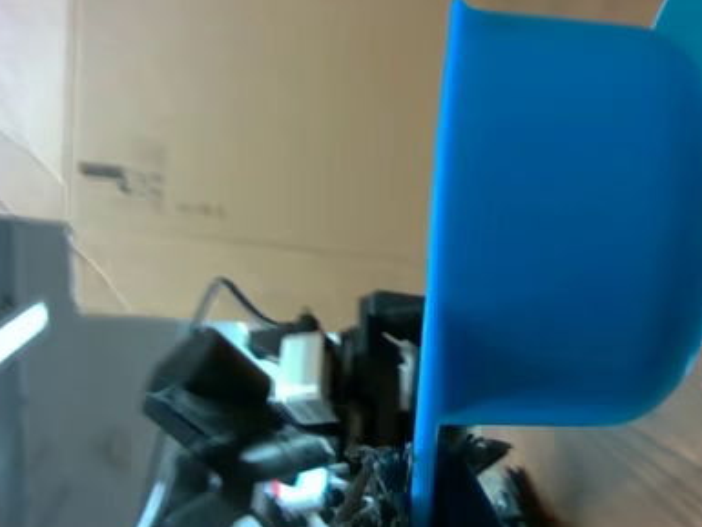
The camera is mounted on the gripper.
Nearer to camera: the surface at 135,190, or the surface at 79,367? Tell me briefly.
The surface at 135,190.
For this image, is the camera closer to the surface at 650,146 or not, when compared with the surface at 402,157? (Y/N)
Y
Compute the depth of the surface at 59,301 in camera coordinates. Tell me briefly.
It's roughly 357 cm from the lens.
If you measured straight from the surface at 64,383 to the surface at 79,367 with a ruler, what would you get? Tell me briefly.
About 14 cm apart.
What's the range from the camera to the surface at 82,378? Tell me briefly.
Roughly 371 cm from the viewpoint.
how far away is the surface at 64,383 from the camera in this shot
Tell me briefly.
Around 372 cm.
